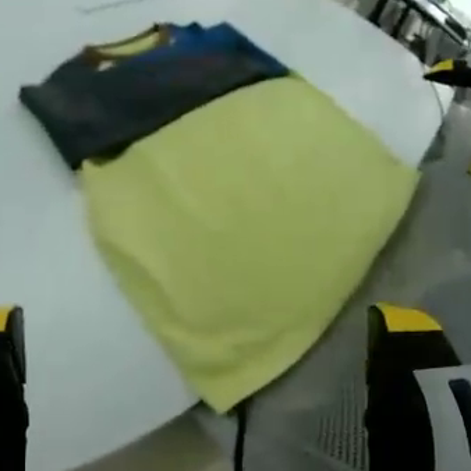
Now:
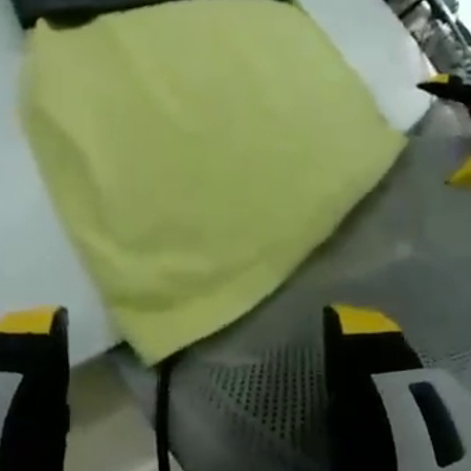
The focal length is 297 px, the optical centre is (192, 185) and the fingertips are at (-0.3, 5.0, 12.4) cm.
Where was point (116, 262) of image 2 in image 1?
[188, 343]
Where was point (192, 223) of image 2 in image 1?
[243, 302]
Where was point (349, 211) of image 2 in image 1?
[374, 257]
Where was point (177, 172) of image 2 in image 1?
[224, 267]
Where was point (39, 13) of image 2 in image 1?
[83, 155]
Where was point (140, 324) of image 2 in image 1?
[213, 384]
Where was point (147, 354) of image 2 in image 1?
[219, 405]
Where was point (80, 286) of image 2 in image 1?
[162, 366]
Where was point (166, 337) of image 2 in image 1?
[234, 390]
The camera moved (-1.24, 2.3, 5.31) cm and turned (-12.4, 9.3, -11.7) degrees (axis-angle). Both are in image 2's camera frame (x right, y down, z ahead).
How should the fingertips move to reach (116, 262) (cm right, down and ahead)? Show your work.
Match in image 1: (188, 343)
Lens distortion: too large to triangulate
Depth ≈ 15.2 cm
Right of the camera ≈ -4.1 cm
Down from the camera ≈ 4.2 cm
From the fingertips = (right, down, depth) − fingertips = (-4.1, 4.2, 15.2) − (-0.3, 5.0, 12.4) = (-3.8, -0.8, 2.8) cm
If I closed now, would that point be between the fingertips? no
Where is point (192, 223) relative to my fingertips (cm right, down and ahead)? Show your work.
Match in image 1: (243, 302)
Lens distortion: small
With the camera's turn undone = (243, 302) rotated by (12.4, -9.3, 11.7) degrees = (176, 235)
Parallax in x = 176 − 192 = -16 px
Pixels from centre = 176 − 192 = -16 px
Depth = (focal length × move right − pixels from centre × move ahead) / parallax = (297 × (-1.24) − (-16) × 5.31) / (-16) = (-368.28 − (-84.96)) / (-16) = -283.32 / (-16) = 17.7 cm
Right of the camera = (x − centre x) × depth / focal length = (192 − 192) × 17.7 / 297 = 0.0 cm
Down from the camera = (y − centre y) × depth / focal length = (223 − 185) × 17.7 / 297 = 2.3 cm
From the fingertips = (right, down, depth) − fingertips = (0.0, 2.3, 17.7) − (-0.3, 5.0, 12.4) = (0.3, -2.7, 5.3) cm
If I closed now, would that point be between the fingertips? no
